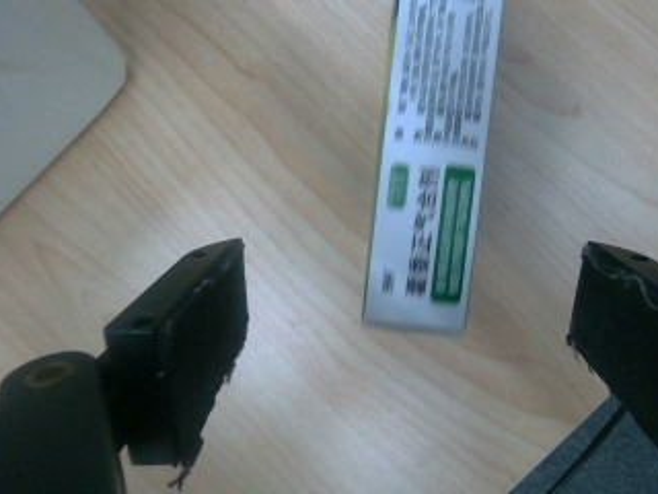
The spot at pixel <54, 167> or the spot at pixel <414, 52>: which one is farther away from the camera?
The spot at pixel <54, 167>.
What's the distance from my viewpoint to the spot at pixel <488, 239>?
8.1 inches.
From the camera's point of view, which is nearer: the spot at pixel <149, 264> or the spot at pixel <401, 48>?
The spot at pixel <401, 48>.
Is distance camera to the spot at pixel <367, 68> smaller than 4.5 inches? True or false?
False.
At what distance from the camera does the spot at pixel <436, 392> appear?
8.3 inches.
